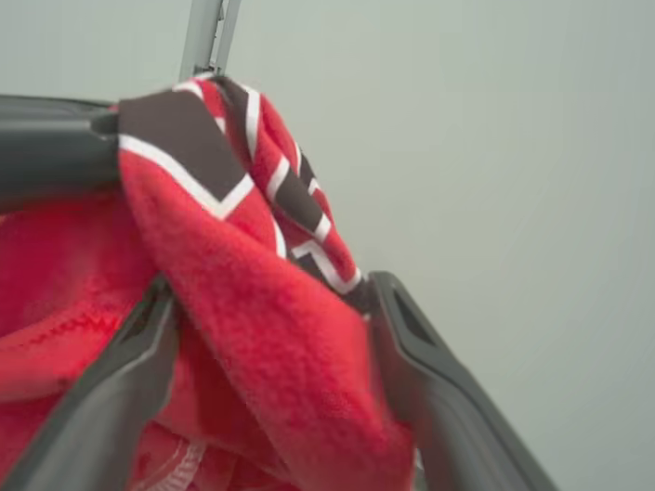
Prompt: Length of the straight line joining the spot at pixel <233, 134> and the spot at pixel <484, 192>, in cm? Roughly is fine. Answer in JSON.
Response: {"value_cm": 54}

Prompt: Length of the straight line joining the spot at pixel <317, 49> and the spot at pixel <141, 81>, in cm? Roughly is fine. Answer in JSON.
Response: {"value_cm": 26}

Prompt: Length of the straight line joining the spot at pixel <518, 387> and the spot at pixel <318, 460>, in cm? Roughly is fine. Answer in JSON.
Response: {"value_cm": 62}

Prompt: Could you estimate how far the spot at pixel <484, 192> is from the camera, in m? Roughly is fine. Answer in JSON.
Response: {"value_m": 0.61}

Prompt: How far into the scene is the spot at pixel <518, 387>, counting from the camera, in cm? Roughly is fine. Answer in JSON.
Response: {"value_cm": 64}

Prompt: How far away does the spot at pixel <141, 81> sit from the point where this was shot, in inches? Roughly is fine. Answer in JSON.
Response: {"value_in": 25}

